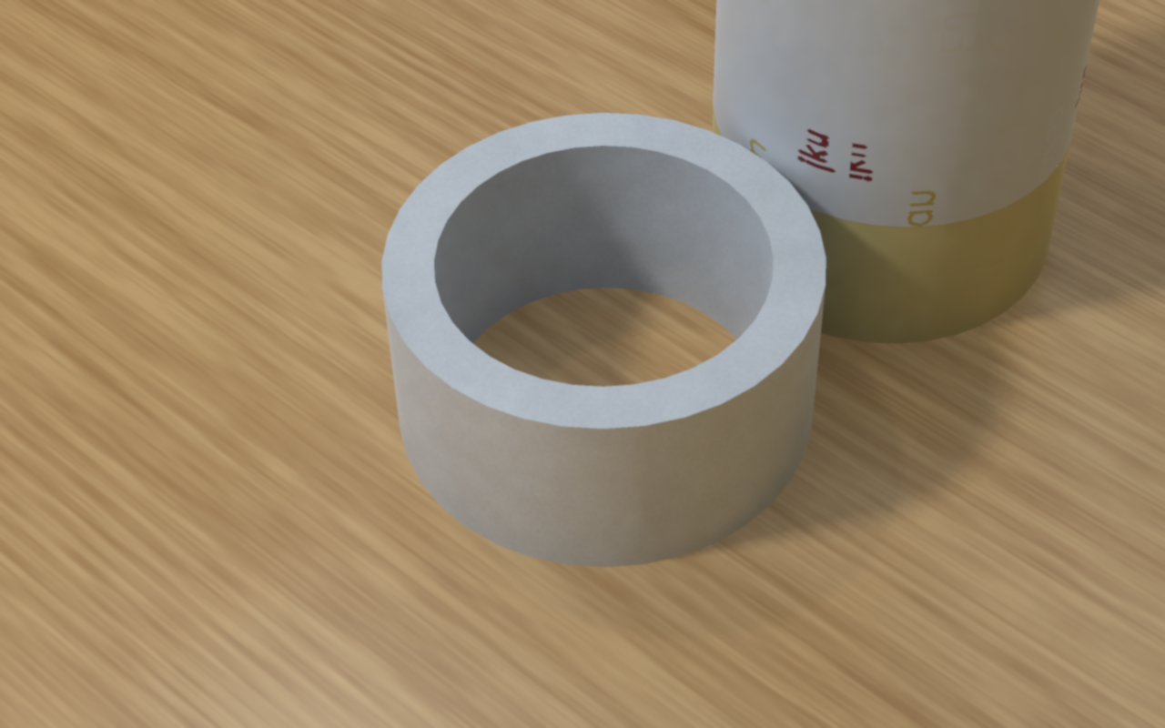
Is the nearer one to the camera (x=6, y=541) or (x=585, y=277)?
(x=6, y=541)

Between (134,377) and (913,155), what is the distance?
19.5cm

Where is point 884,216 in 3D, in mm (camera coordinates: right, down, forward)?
(70, -34, 491)

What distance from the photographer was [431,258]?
0.477 m

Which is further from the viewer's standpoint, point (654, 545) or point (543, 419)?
point (654, 545)

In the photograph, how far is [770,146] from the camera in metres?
0.493

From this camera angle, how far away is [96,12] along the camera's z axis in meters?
0.615

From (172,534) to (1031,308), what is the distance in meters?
0.217

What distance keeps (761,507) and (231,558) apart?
0.397 feet

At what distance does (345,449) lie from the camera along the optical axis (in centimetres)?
50.3

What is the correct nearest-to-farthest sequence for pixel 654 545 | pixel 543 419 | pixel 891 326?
pixel 543 419
pixel 654 545
pixel 891 326

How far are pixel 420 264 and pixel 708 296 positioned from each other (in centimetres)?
8.3

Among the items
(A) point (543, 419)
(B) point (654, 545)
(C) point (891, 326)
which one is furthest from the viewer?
(C) point (891, 326)

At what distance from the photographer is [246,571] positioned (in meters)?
0.479

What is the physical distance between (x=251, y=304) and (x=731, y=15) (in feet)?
0.470

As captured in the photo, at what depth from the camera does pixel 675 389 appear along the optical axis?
449 millimetres

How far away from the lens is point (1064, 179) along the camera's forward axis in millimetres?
560

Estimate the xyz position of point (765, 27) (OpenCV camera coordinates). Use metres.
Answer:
(0.041, -0.074, 0.471)

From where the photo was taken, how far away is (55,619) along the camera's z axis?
47.1cm

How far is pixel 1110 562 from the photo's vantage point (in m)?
0.476

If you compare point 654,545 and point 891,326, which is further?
point 891,326

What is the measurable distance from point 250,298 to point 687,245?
4.40 inches

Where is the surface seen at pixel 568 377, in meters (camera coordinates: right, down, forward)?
(-0.003, 0.003, 0.517)
